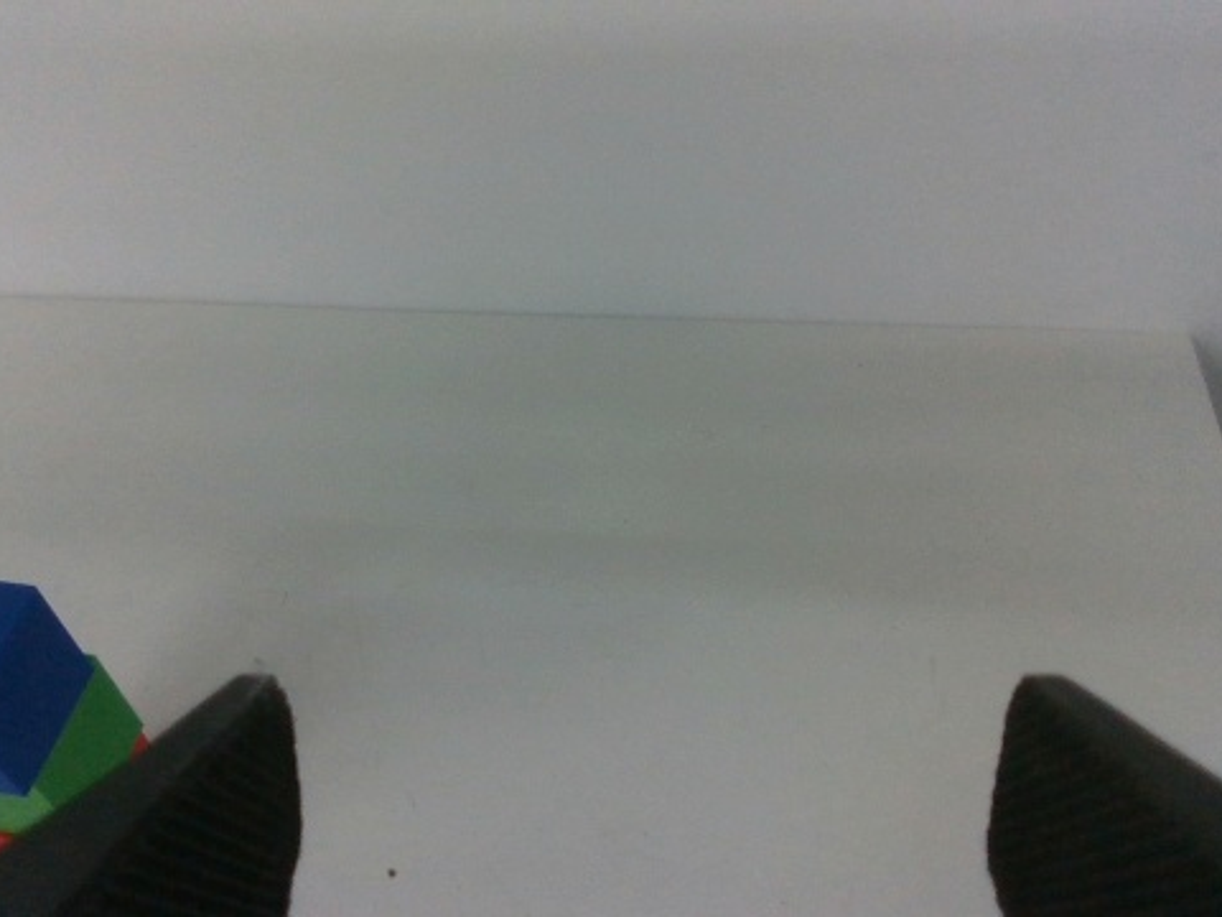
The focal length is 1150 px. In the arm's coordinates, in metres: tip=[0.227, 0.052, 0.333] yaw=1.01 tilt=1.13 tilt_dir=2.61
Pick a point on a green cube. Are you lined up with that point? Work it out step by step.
Green cube: at (92, 747)
Spot straight below the gripper: below the picture
Offset right in the picture: about -0.198 m
Offset up in the picture: about 0.151 m
Picture right, in the arm's axes = (cos(yaw), sin(yaw)) = (cos(1.01), sin(1.01)) = (0.532, 0.847)
Picture up, in the arm's axes = (-sin(yaw), cos(yaw)) = (-0.847, 0.532)
Move = offset right * picture right + offset up * picture up = -0.198 * (0.532, 0.847) + 0.151 * (-0.847, 0.532) = (-0.233, -0.087) m
New position = tip + move = (0.227, 0.052) + (-0.233, -0.087) = (-0.006, -0.035) m
Length of the move = sqrt((-0.233)^2 + (-0.087)^2) = 0.249 m
Lined up (within 0.02 m)? 0.249 >= 0.02, so no
